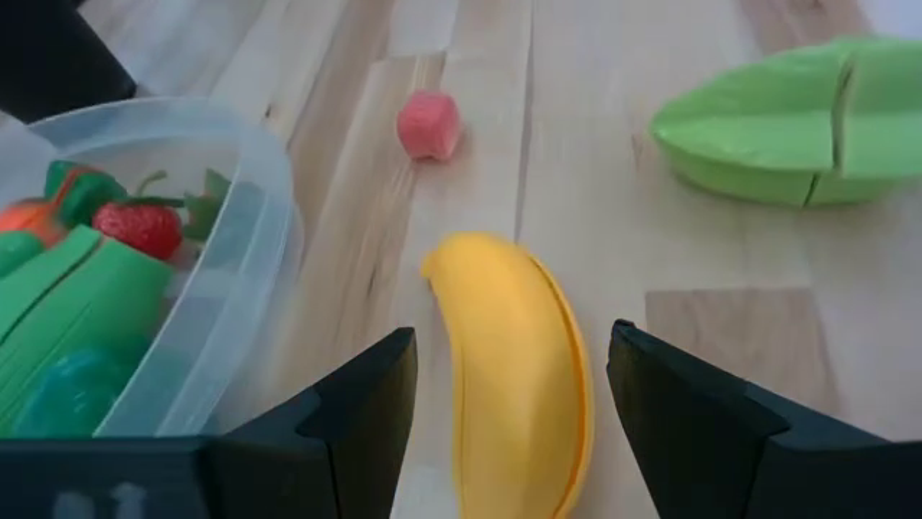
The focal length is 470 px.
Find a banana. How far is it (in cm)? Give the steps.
Pixel: (520, 362)
Edges: (452, 384), (586, 363)
Size in pixels = √((586 - 452)² + (384 - 363)²) = 136 px
Real size ≈ 3.5 cm
Distance = focal length · real size / size in pixels = 470 · 3.5 / 136 = 12.1 cm
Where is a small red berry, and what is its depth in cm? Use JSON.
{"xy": [146, 225], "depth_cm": 18.7}
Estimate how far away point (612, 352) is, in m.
0.103
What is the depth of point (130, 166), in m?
0.207
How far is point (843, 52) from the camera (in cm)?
12.0
